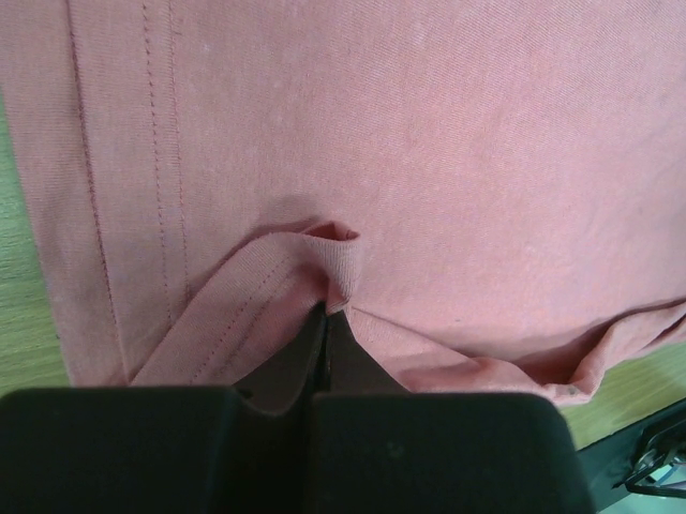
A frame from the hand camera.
Query: Roughly how far is pixel <236, 165> from pixel <253, 381> in the actual scene?
a: 3.4 cm b: 1.8 cm c: 6.3 cm
Result: c: 6.3 cm
Query: quick q: pixel <661, 102> under 40 cm from the cam?
a: No b: Yes
Result: b: Yes
Query: So how far is pixel <661, 102> from pixel <642, 287>?
a: 19.2 cm b: 4.6 cm c: 7.4 cm d: 11.9 cm
Result: d: 11.9 cm
Query: At what distance from the camera does pixel <76, 372> appear?
a: 12.5 cm b: 8.6 cm c: 5.9 cm d: 4.1 cm
Result: a: 12.5 cm
Query: Quick one: depth of pixel <236, 165>?
a: 19.9 cm b: 4.1 cm c: 11.8 cm d: 7.0 cm
Result: c: 11.8 cm
Query: Camera distance of pixel <103, 227>?
a: 11.0 cm b: 6.2 cm c: 19.2 cm
Result: a: 11.0 cm
Query: What distance separates pixel <400, 72> from pixel <103, 227>?
a: 9.5 cm b: 15.9 cm
Result: a: 9.5 cm
Query: Estimate how far from the lens pixel <642, 287> is.
a: 25.5 cm b: 157.3 cm c: 85.8 cm d: 46.8 cm
Result: a: 25.5 cm
